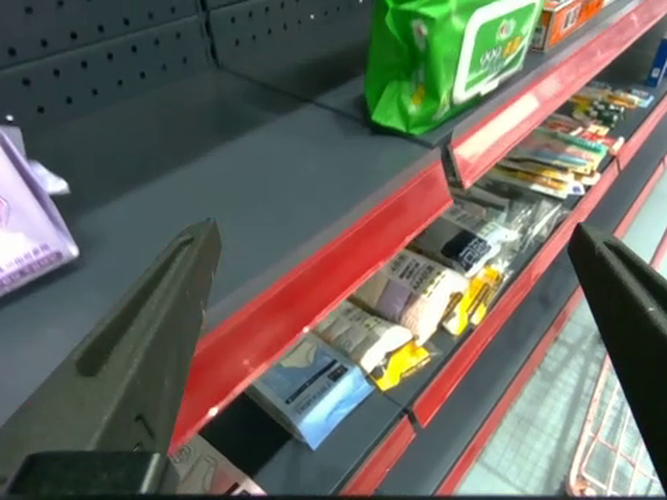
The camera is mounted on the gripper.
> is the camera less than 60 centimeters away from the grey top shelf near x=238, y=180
Yep.
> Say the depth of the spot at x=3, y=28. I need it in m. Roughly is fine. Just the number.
0.41
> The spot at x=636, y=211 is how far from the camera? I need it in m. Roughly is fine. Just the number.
1.56
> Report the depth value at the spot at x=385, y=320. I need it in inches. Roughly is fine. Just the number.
29
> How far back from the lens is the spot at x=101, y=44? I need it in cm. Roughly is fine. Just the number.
46
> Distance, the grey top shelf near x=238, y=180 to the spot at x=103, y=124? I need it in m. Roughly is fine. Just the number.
0.18
